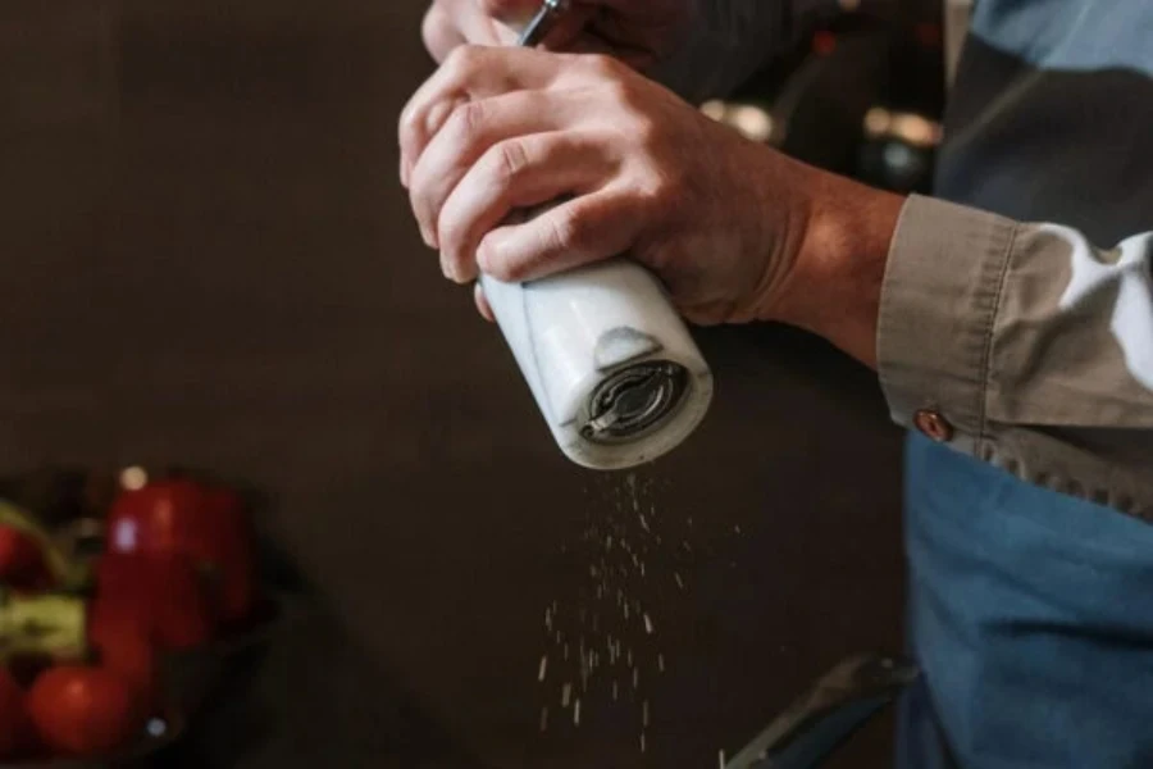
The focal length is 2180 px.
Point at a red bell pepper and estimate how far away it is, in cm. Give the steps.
Location: (190, 535)
Opposite edges: (122, 492), (253, 576)
Size in the image = √((253 - 122)² + (576 - 492)²) = 156 px
Real size ≈ 8.0 cm
Depth = focal length · real size / size in the image = 2180 · 8.0 / 156 = 111.8 cm
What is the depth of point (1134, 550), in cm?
84.0
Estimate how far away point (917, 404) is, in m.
0.74
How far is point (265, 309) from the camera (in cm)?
118.2
